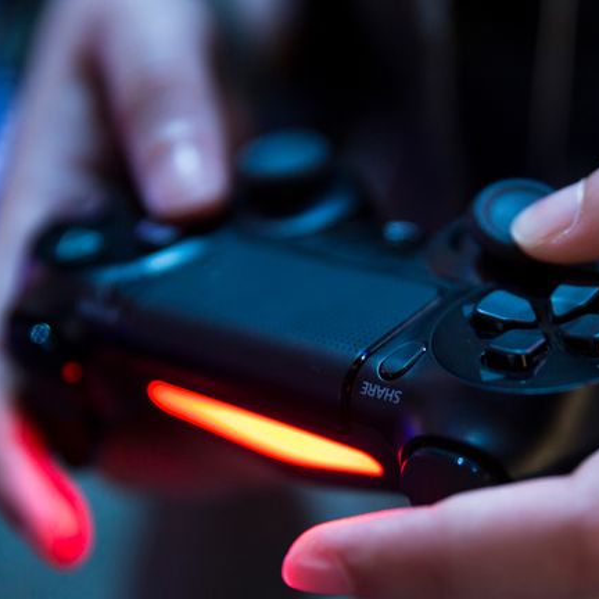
From the lens, the black game controller seen at (361, 337) is about 24.0cm away.
Between the orange light bar seen at (262, 433) and the black game controller seen at (361, 337), the distance is 2.9cm.
